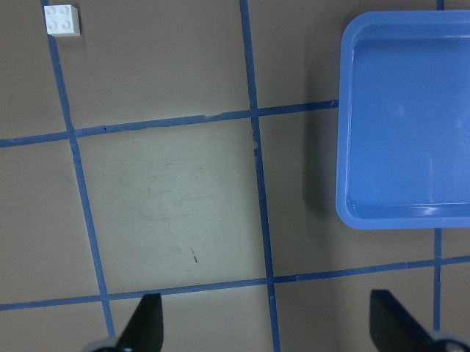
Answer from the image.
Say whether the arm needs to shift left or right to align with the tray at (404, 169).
Right, that's it.
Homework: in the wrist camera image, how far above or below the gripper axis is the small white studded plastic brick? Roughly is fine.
Go 22 centimetres up.
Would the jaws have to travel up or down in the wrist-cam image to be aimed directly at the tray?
Shift up.
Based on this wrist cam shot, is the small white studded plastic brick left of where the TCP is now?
yes
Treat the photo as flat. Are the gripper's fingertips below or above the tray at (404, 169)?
In the photo, the gripper's fingertips are below the tray at (404, 169).
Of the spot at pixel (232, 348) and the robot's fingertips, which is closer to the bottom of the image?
The spot at pixel (232, 348) is closer to the bottom edge than the robot's fingertips.
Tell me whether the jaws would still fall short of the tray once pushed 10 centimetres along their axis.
yes
